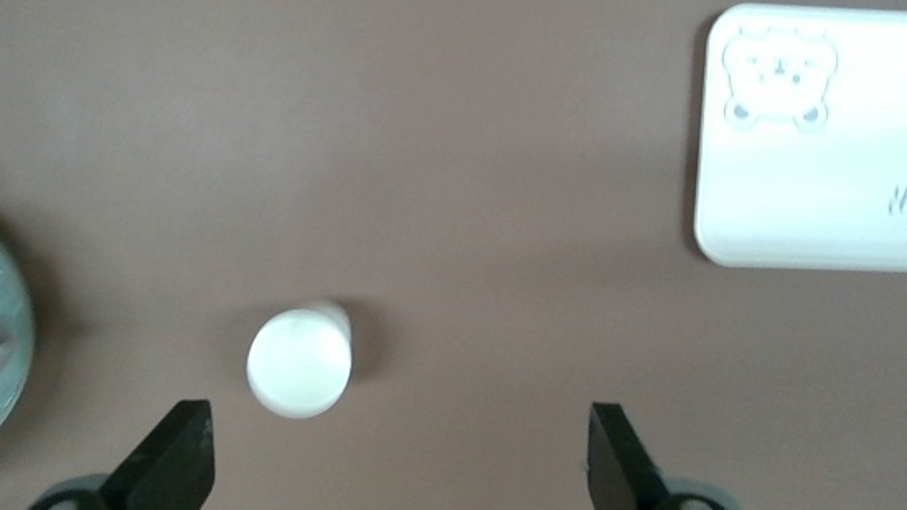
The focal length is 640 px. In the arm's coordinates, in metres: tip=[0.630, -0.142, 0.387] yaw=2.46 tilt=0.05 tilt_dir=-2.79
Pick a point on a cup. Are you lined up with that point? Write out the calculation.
Cup: pixel (302, 362)
Spot straight below the gripper: (418, 247)
Offset right in the image ≈ -0.090 m
Offset up in the image ≈ -0.078 m
Image right, in the arm's axes = (cos(yaw), sin(yaw)) = (cos(2.46), sin(2.46)) = (-0.777, 0.630)
Image up, in the arm's axes = (-sin(yaw), cos(yaw)) = (-0.630, -0.777)
Move = offset right × image right + offset up × image up = -0.090 × (-0.777, 0.630) + (-0.078) × (-0.630, -0.777) = (0.119, 0.004) m
Goal = tip + move = (0.630, -0.142) + (0.119, 0.004) = (0.749, -0.138) m
Distance to move = √(0.119² + 0.004²) = 0.119 m
Lined up (within 0.02 m)? 0.119 ≥ 0.02, so no
